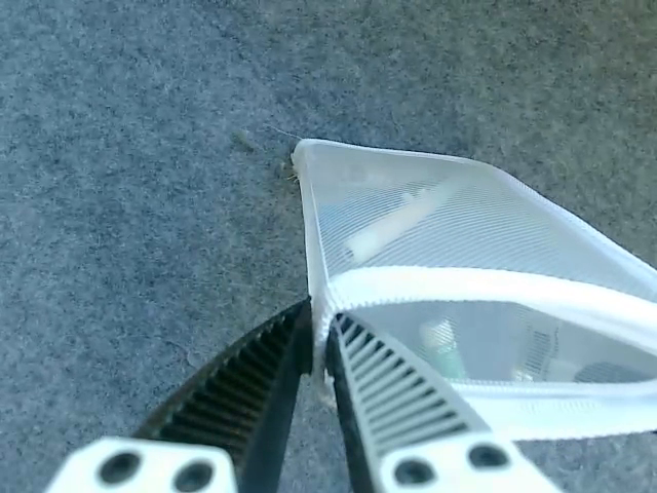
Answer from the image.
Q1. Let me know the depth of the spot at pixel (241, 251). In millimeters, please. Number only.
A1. 299

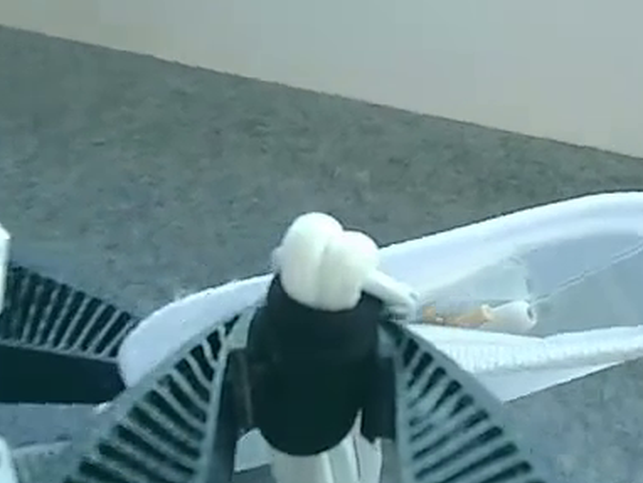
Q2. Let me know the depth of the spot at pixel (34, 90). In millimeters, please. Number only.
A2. 572

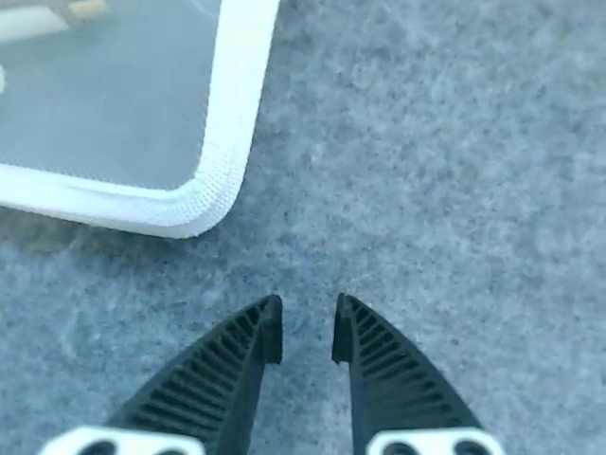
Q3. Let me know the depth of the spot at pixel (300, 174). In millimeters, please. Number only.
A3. 145

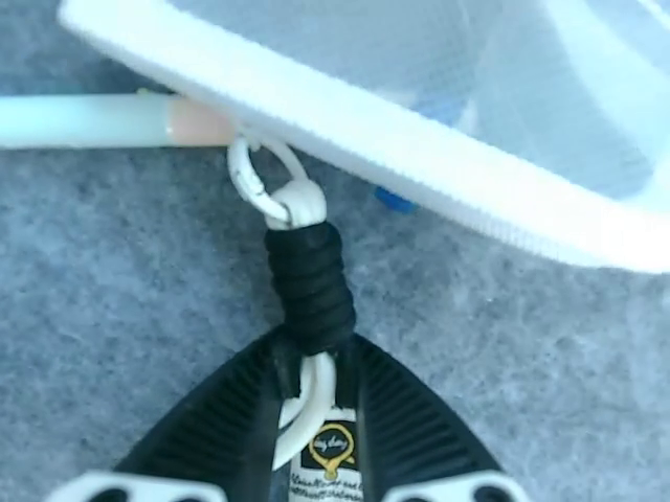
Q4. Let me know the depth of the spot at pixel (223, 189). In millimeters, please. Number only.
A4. 121

